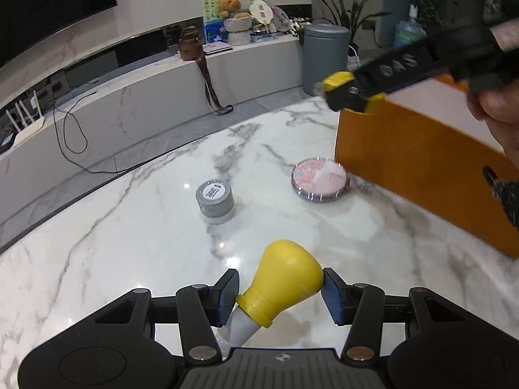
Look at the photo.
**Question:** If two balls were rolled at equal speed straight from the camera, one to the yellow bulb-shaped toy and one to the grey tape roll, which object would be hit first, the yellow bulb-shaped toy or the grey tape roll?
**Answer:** The yellow bulb-shaped toy.

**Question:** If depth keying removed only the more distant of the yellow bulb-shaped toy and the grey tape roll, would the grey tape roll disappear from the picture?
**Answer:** Yes.

